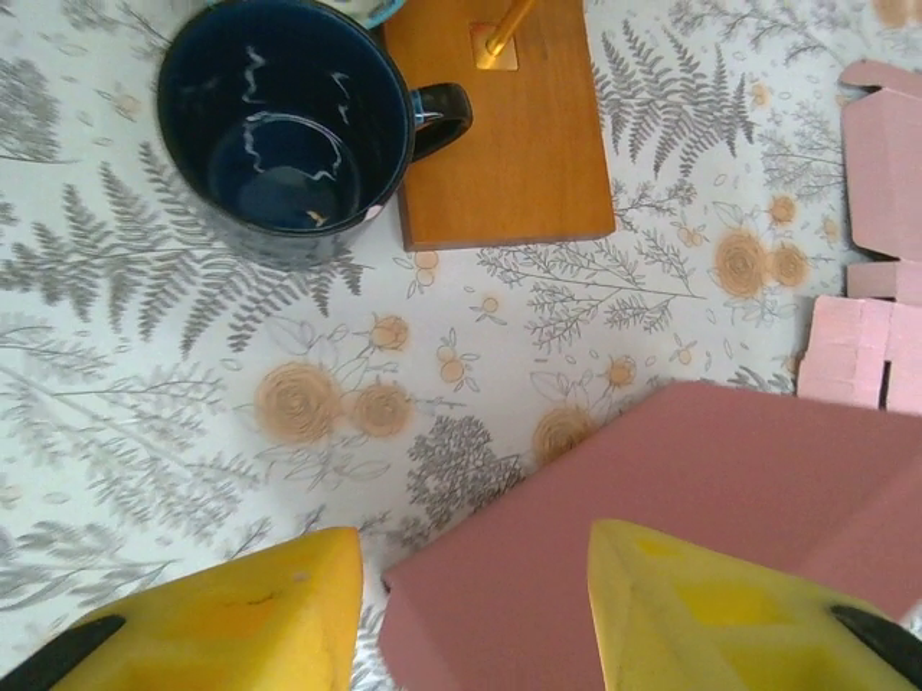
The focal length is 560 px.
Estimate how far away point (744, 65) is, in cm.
38.2
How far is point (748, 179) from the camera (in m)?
0.376
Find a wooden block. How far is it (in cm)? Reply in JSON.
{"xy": [523, 179], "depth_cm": 30.2}
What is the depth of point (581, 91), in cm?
31.8
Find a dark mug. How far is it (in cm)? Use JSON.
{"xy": [293, 123], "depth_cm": 26.7}
